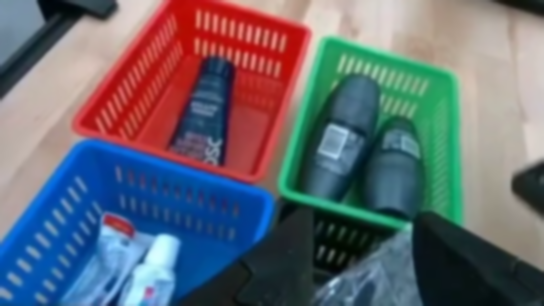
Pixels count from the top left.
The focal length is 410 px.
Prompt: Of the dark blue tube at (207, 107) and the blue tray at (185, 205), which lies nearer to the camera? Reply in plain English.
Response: Closer: the blue tray

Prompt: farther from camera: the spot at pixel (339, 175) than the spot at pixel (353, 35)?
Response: No.

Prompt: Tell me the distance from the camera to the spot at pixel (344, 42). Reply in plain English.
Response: 32.2 cm or so.

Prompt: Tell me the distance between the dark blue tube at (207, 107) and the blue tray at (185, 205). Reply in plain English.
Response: roughly 8.2 cm

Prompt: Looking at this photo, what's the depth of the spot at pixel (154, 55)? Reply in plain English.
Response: It's roughly 31.6 cm from the lens.

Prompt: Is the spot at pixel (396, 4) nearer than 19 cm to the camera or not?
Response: No.

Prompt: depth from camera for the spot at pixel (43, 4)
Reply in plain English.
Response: Maybe 38.6 cm.

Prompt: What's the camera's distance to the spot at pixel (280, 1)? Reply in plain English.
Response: It's about 43.5 cm away.

